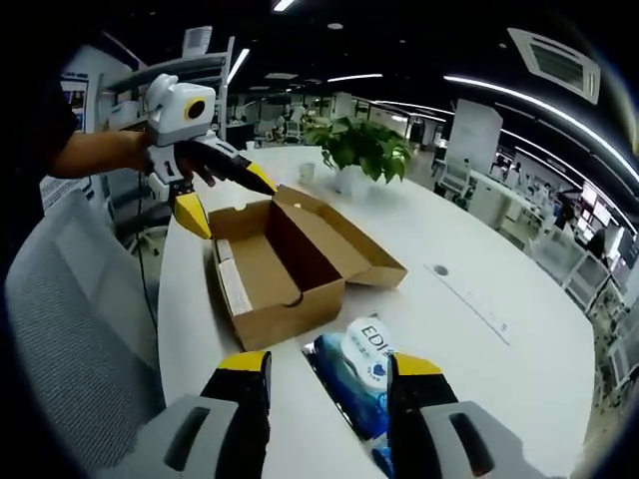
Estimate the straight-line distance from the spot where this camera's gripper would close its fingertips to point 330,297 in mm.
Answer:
154

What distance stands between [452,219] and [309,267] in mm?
689

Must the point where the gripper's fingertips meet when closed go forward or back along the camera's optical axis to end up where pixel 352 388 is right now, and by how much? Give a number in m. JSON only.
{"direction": "forward", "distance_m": 0.071}

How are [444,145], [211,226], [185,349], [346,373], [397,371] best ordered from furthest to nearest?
[444,145] > [211,226] > [185,349] > [346,373] > [397,371]

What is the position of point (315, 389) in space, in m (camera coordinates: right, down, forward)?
(-0.019, 0.172, 0.233)

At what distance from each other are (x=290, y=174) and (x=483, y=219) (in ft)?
9.046

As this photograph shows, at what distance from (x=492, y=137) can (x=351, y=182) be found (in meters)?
5.377

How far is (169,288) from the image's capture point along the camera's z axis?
1.051ft

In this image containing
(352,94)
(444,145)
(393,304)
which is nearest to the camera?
(393,304)

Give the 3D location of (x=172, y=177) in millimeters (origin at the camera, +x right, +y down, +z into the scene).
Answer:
(-150, -75, 148)

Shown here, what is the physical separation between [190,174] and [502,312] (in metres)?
0.659

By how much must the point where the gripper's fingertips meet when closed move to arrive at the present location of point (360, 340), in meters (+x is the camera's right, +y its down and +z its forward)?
(0.025, 0.044, 0.104)

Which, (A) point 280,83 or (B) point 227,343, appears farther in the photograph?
(A) point 280,83

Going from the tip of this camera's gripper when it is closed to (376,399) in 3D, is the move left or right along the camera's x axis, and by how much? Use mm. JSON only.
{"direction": "right", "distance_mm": 37}

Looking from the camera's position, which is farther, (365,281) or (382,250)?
(382,250)

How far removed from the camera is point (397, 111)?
513.0 cm

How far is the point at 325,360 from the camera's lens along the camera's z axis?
239 mm

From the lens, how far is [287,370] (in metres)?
0.249

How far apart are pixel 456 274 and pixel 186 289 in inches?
23.68

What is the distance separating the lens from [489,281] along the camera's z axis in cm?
45.0

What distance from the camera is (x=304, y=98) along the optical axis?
17.242ft

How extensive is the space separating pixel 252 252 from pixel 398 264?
11.90 inches

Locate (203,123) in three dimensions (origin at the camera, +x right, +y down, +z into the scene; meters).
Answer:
(-0.146, -0.153, 0.174)

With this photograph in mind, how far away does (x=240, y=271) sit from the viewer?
38.2cm

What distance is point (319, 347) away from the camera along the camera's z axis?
0.248m

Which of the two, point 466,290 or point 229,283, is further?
point 466,290

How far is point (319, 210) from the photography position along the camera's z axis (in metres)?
0.555
